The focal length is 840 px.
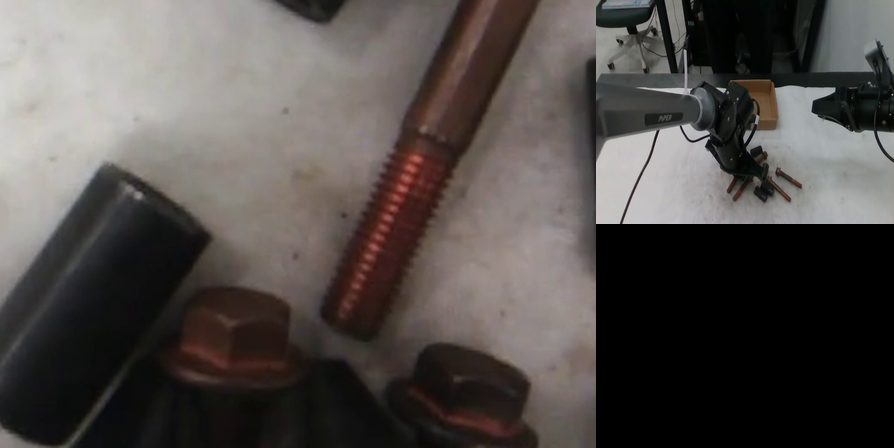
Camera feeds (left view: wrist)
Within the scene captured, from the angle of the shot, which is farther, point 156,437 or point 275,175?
point 275,175

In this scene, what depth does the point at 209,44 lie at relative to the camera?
112mm

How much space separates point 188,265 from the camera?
0.10 metres

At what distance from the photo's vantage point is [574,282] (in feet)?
0.42

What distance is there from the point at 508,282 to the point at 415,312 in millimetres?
14

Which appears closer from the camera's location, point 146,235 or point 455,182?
point 146,235

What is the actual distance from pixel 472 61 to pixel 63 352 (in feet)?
0.21

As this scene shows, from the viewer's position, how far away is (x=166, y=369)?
4.06 inches

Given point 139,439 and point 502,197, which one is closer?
point 139,439

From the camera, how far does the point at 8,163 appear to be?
4.31 inches

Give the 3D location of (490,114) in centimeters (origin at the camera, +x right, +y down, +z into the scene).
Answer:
(2.7, -1.6, 12.1)

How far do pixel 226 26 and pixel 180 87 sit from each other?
0.01 metres

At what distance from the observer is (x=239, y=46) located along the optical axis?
0.11 m

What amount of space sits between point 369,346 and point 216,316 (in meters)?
0.03

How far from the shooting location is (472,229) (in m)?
0.12

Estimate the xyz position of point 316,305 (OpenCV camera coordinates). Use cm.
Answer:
(0.3, 1.1, 12.0)

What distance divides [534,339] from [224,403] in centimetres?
4.8

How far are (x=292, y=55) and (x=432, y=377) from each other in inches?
1.84

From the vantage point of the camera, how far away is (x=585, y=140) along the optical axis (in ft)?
0.41

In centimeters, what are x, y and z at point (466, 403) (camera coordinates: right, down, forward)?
(2.1, 2.3, 11.2)

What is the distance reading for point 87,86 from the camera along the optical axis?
11.0cm
